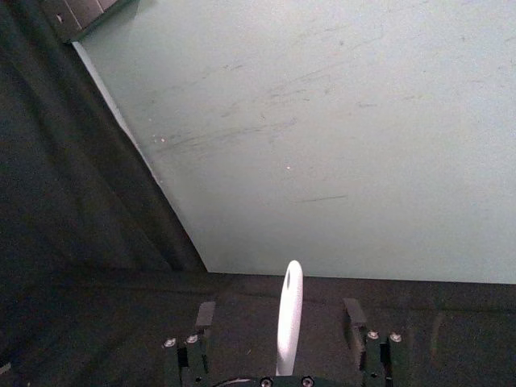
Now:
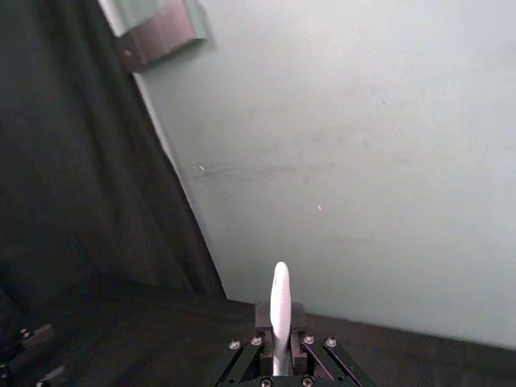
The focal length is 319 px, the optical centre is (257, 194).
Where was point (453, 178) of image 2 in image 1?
[421, 119]
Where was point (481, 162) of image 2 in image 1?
[448, 98]
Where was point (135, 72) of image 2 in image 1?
[73, 41]
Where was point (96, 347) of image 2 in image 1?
[61, 339]
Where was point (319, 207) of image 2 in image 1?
[288, 168]
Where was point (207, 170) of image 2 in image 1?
[169, 142]
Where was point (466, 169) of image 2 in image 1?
[433, 108]
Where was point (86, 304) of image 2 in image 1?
[53, 296]
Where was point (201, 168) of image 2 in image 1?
[163, 140]
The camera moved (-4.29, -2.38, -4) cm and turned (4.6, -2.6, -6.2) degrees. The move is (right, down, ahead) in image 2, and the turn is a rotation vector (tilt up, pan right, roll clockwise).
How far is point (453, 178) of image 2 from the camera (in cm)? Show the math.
In image 1: (421, 119)
Lens distortion: small
Without the rotation = (421, 119) rotated by (-4.6, 2.6, 6.2) degrees = (443, 163)
Parallax in y = 163 - 178 = -15 px
Pixels from centre = 163 - 194 = -31 px
Depth = (focal length * move down - pixels from centre * move ahead) / parallax = (319 * (-2.38) - (-31) * (-4)) / (-15) = (-759.22 - 124) / (-15) = -883.22 / (-15) = 58.9 cm
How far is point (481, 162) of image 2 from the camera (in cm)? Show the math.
In image 1: (448, 98)
Lens distortion: small
Without the rotation = (448, 98) rotated by (-4.6, 2.6, 6.2) degrees = (473, 145)
Parallax in y = 145 - 162 = -17 px
Pixels from centre = 145 - 194 = -49 px
Depth = (focal length * move down - pixels from centre * move ahead) / parallax = (319 * (-2.38) - (-49) * (-4)) / (-17) = (-759.22 - 196) / (-17) = -955.22 / (-17) = 56.2 cm
